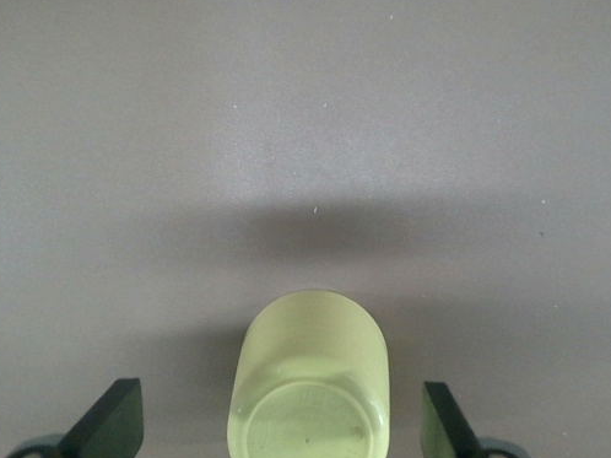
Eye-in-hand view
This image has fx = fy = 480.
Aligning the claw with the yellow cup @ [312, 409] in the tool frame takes 9mm to the right and 4mm down.
